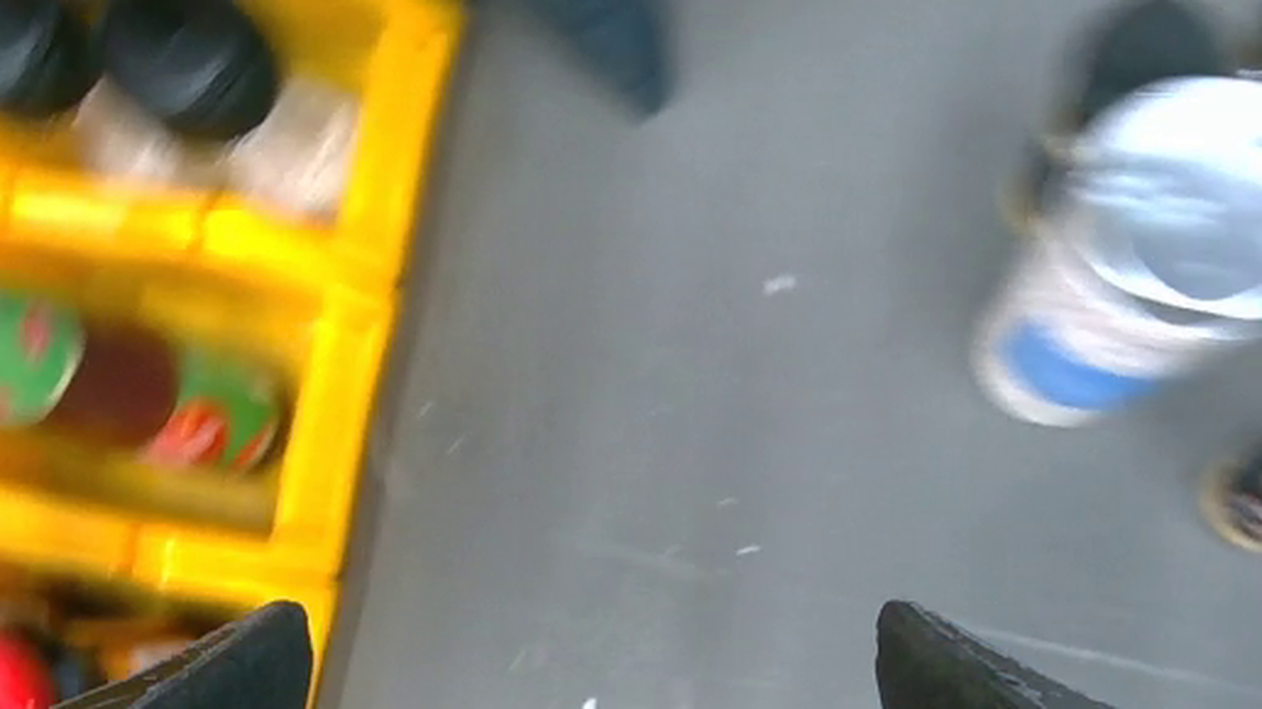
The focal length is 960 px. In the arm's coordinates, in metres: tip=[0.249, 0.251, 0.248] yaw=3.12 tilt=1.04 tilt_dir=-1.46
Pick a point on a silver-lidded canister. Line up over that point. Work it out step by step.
Silver-lidded canister: pixel (1216, 209)
Where the gripper would land: (727, 634)
Error right in the picture ~ 0.126 m
Error up in the picture ~ 0.095 m
Picture right, in the arm's axes = (cos(yaw), sin(yaw)) = (cos(3.12), sin(3.12)) = (-1.000, 0.022)
Picture up, in the arm's axes = (-sin(yaw), cos(yaw)) = (-0.022, -1.000)
Move = error right * picture right + error up * picture up = 0.126 * (-1.000, 0.022) + 0.095 * (-0.022, -1.000) = (-0.128, -0.092) m
Goal = tip + move = (0.249, 0.251) + (-0.128, -0.092) = (0.121, 0.159) m
Length of the move = sqrt((-0.128)**2 + (-0.092)**2) = 0.158 m
Lined up already (within 0.02 m)? 0.158 >= 0.02, so no
